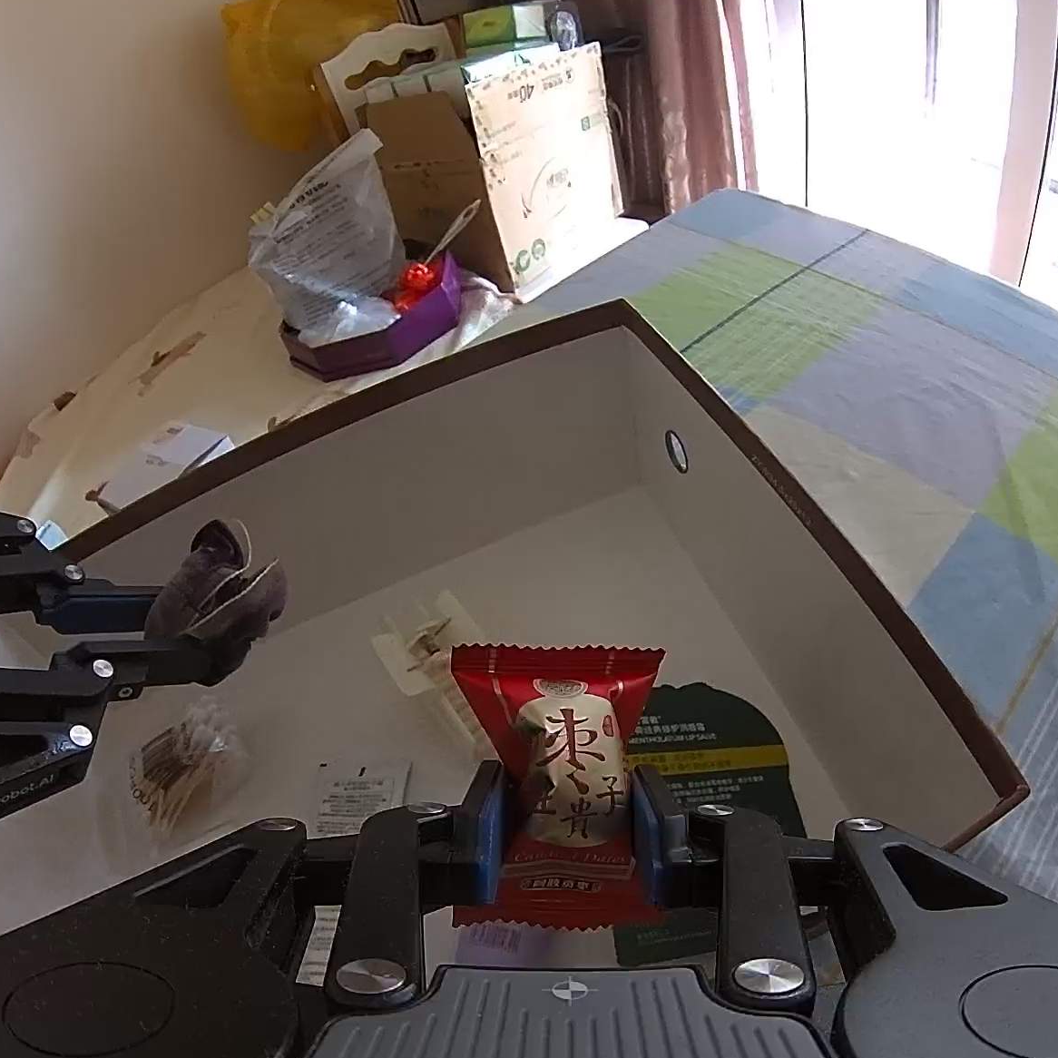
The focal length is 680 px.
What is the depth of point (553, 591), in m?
0.337
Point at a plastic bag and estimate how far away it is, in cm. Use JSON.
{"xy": [326, 249], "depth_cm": 96.3}
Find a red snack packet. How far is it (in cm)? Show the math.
Pixel: (558, 717)
Edge pixels: (554, 926), (557, 649)
Apparent span = √((557 - 554)² + (926 - 649)²) = 277 px
Physical span ≈ 6.0 cm
Depth = focal length × physical span / apparent span = 680 × 6.0 / 277 = 14.7 cm
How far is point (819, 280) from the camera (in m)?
0.464
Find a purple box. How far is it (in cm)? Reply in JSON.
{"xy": [436, 315], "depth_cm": 97.3}
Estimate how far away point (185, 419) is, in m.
1.030
